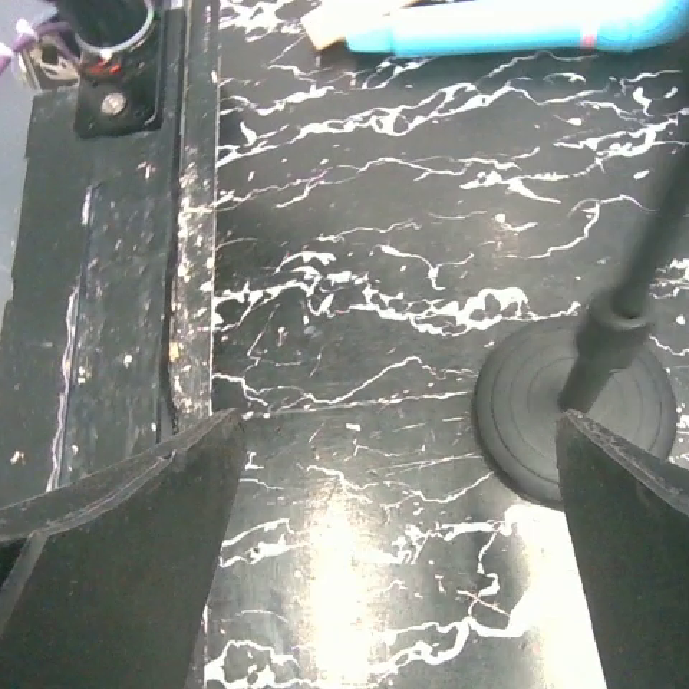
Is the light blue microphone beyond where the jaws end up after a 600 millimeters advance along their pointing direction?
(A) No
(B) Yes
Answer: (A)
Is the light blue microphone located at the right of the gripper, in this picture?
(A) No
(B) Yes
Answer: (B)
